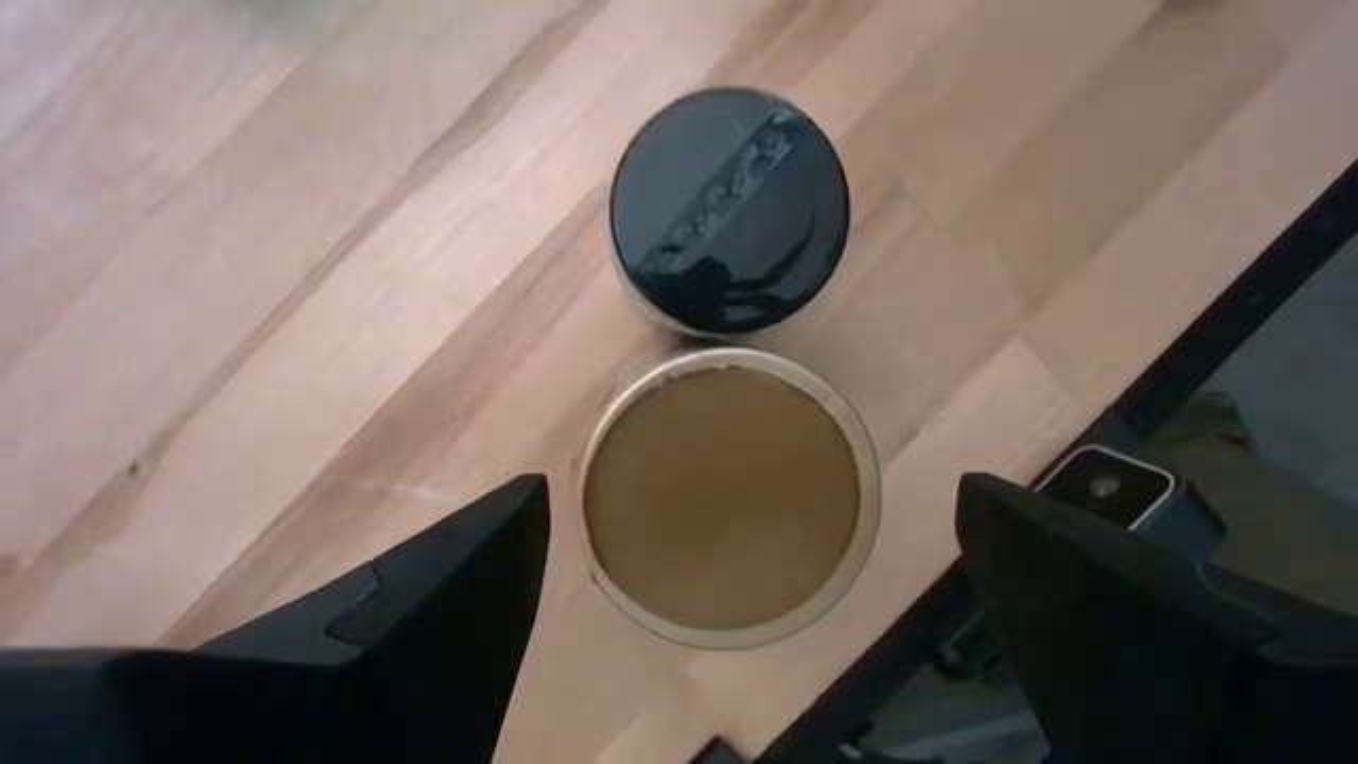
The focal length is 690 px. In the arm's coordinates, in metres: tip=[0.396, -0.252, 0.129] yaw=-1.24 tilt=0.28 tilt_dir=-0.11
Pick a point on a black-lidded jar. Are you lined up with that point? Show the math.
Black-lidded jar: pixel (728, 209)
Where the gripper would land: (722, 475)
Gap right in the picture ≈ 0.001 m
Gap up in the picture ≈ 0.049 m
Picture right, in the arm's axes = (cos(yaw), sin(yaw)) = (cos(-1.24), sin(-1.24)) = (0.325, -0.946)
Picture up, in the arm's axes = (-sin(yaw), cos(yaw)) = (0.946, 0.325)
Move = gap right * picture right + gap up * picture up = 0.001 * (0.325, -0.946) + 0.049 * (0.946, 0.325) = (0.047, 0.015) m
New position = tip + move = (0.396, -0.252) + (0.047, 0.015) = (0.443, -0.237) m
Distance to move = sqrt(0.047^2 + 0.015^2) = 0.049 m
Lined up (within 0.02 m)? 0.049 >= 0.02, so no
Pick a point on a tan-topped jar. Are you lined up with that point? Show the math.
Tan-topped jar: pixel (730, 495)
Where the gripper would land: (722, 475)
Gap right in the picture ≈ 0.002 m
Gap up in the picture ≈ -0.004 m
Picture right, in the arm's axes = (cos(yaw), sin(yaw)) = (cos(-1.24), sin(-1.24)) = (0.325, -0.946)
Picture up, in the arm's axes = (-sin(yaw), cos(yaw)) = (0.946, 0.325)
Move = gap right * picture right + gap up * picture up = 0.002 * (0.325, -0.946) + (-0.004) * (0.946, 0.325) = (-0.003, -0.003) m
New position = tip + move = (0.396, -0.252) + (-0.003, -0.003) = (0.393, -0.255) m
Distance to move = sqrt((-0.003)^2 + (-0.003)^2) = 0.004 m
Lined up (within 0.02 m)? 0.004 < 0.02, so yes
